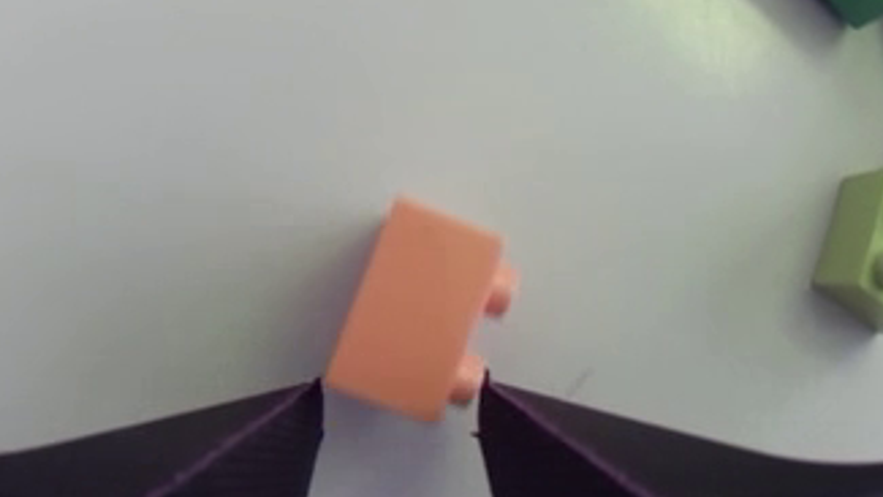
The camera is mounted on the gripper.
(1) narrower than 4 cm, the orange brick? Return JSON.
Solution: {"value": true}
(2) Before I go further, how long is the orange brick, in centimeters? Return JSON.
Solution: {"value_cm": 3}
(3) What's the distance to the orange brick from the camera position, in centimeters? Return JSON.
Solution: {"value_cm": 9}
